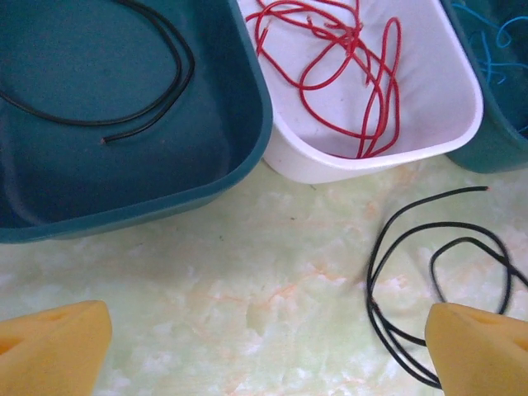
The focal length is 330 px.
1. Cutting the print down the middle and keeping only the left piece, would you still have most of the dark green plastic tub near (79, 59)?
Yes
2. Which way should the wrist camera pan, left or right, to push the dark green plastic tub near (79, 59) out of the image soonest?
Right
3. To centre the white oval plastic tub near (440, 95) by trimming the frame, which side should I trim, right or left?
Left
